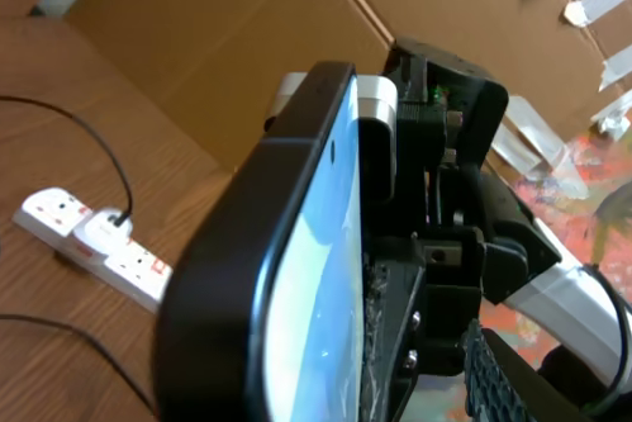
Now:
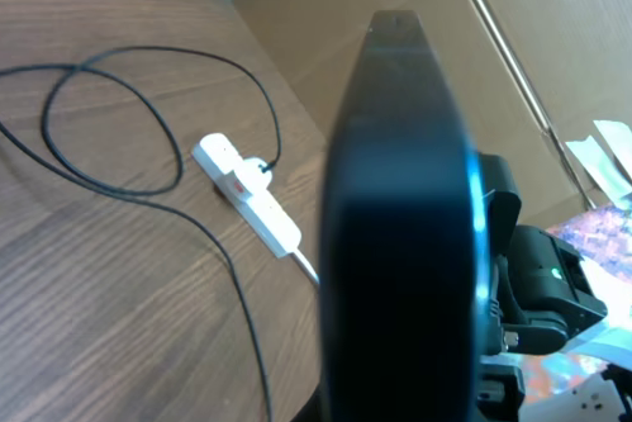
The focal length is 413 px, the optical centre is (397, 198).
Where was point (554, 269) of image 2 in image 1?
moved
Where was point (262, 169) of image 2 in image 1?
[116, 221]
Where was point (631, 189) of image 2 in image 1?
[538, 160]
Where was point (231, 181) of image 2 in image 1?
[73, 246]
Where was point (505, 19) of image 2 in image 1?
[382, 3]
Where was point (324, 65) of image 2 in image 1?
[193, 78]
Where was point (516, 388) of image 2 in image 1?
moved
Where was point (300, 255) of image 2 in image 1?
hidden
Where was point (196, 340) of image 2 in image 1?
out of view
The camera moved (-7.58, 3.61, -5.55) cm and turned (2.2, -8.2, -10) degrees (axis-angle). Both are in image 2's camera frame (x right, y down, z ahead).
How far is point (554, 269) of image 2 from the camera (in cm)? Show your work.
Match in image 1: it moved, so can't triangulate
Depth by eye ≈ 27.7 cm
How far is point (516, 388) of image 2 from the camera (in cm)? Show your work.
Match in image 1: it moved, so can't triangulate
Depth by eye ≈ 20.8 cm
